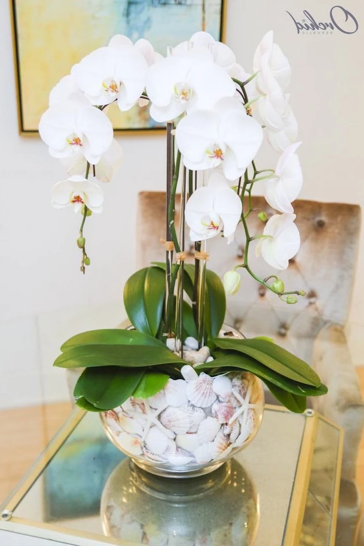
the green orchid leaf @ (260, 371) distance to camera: 115.0cm
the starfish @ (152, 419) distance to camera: 117.7cm
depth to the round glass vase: 116.0cm
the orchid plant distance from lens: 107.8cm
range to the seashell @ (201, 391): 116.0cm
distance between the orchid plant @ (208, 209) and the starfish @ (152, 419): 30.1cm
